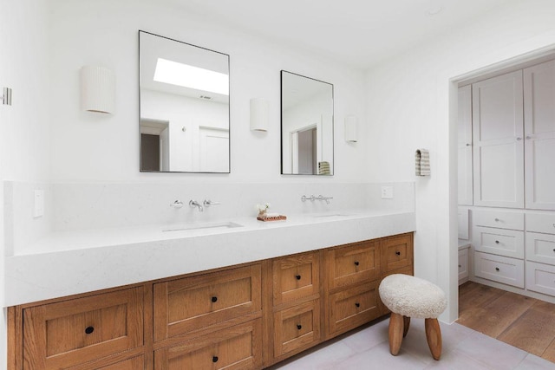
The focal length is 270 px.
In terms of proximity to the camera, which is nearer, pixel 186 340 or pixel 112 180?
pixel 186 340

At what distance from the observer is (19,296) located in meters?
0.97

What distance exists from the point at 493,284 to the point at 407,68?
2.42m

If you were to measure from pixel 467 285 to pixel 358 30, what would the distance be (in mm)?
2815

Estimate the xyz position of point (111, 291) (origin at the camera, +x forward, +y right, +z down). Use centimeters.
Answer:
(115, -71, 46)

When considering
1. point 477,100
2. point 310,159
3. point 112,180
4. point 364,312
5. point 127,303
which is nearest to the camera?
point 127,303

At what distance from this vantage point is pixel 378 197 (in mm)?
2701

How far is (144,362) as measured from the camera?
1.22 m

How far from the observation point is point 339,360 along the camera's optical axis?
5.65 ft

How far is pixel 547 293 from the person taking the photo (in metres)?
2.47

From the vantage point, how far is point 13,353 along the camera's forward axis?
0.99 m

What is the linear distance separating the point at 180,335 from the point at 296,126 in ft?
5.77

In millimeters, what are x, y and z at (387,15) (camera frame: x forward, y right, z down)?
(1955, 796, -1233)

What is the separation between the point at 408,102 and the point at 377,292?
168 centimetres

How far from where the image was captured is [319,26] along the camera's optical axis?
2086mm

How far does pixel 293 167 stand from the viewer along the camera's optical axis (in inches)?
92.1

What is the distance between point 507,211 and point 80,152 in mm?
3697

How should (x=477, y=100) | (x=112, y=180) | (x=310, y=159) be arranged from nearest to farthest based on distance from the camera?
(x=112, y=180)
(x=310, y=159)
(x=477, y=100)

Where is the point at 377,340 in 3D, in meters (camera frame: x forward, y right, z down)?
(1.94, 0.72, 1.12)

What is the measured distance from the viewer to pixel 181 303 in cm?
130

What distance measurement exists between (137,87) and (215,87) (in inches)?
20.5

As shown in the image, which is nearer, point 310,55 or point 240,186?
point 240,186

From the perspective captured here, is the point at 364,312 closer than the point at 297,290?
No
